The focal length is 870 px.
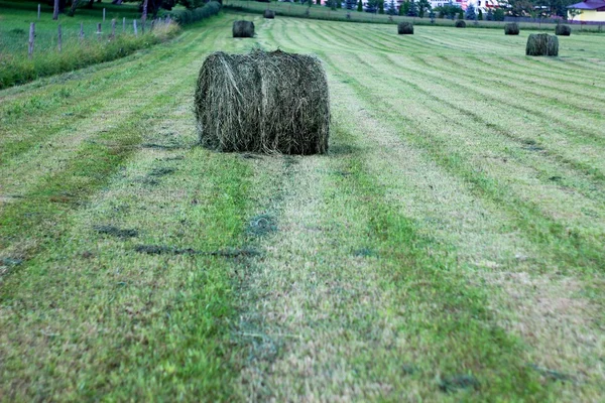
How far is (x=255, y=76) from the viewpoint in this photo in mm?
10188

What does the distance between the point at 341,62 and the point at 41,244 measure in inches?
849

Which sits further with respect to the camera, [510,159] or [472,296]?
[510,159]

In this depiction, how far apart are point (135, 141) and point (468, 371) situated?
25.1ft

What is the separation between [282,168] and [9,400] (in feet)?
19.0

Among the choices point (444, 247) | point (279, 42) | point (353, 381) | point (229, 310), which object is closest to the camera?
point (353, 381)

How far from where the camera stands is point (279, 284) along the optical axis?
5504mm

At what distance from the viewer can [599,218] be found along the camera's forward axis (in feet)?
24.3

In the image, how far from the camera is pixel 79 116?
44.4 feet

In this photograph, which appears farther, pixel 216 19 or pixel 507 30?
pixel 216 19

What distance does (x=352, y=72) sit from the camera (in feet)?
77.6

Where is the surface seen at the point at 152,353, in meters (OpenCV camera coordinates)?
(-0.77, 0.78, 4.46)

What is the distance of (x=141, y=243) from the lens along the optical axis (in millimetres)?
6395

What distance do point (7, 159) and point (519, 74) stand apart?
55.0 ft

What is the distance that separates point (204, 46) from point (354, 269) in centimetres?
2982

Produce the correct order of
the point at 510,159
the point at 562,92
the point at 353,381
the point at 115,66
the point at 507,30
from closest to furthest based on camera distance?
the point at 353,381 < the point at 510,159 < the point at 562,92 < the point at 115,66 < the point at 507,30

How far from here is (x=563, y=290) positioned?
5.48 meters

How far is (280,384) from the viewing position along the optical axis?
416cm

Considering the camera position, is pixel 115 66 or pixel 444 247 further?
pixel 115 66

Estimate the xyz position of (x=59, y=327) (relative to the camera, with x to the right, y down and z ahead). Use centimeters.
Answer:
(-134, 70, 479)

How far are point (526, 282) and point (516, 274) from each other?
0.17 m

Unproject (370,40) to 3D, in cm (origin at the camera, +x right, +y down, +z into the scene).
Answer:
(351, -830, 4481)

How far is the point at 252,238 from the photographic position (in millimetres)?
6570
